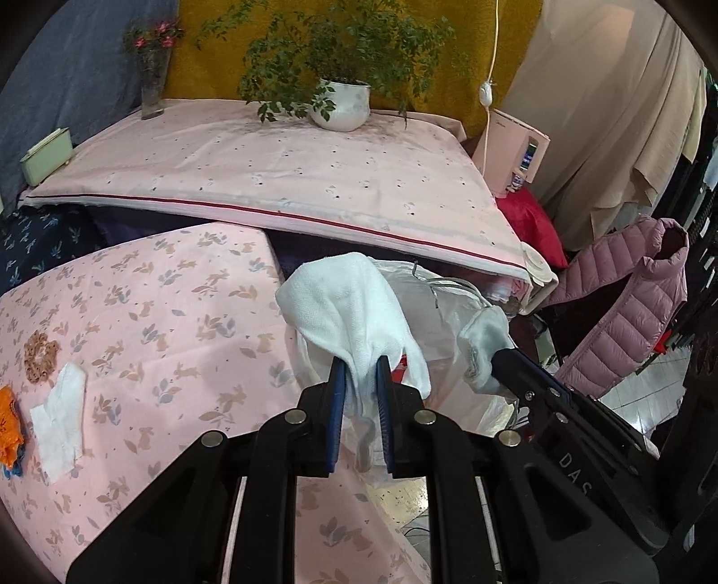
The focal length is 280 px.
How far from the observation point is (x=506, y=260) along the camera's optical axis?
397mm

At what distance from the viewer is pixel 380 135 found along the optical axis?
0.67 m

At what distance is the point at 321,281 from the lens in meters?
0.12

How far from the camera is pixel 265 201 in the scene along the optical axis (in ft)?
1.21

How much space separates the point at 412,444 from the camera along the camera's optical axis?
0.07 meters

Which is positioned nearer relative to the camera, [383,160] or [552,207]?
[383,160]

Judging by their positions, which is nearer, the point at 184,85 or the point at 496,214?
the point at 496,214

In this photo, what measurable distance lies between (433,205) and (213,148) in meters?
0.47

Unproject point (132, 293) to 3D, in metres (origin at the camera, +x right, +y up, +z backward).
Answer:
(-0.292, -0.002, -0.266)

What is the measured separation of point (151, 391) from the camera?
0.666 ft

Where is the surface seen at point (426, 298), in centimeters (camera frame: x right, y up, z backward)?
(9.4, -1.0, -38.4)

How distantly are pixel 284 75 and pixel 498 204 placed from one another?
0.65m

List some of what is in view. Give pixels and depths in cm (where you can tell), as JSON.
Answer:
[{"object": "brown scrunchie", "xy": [41, 355]}, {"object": "orange wrapper", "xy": [9, 427]}, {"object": "pouch", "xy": [485, 333], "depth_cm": 15.2}, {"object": "pink table", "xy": [135, 315], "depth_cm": 24.9}, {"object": "white cloth", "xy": [346, 310], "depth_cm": 12.2}, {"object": "flat white tissue", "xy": [61, 422]}]

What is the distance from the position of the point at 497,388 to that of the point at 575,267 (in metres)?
0.82

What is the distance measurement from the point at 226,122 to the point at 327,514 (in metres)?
0.85

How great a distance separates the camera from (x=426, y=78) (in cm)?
47.4

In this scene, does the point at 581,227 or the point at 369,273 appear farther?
the point at 581,227

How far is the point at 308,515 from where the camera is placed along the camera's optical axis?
0.17 metres
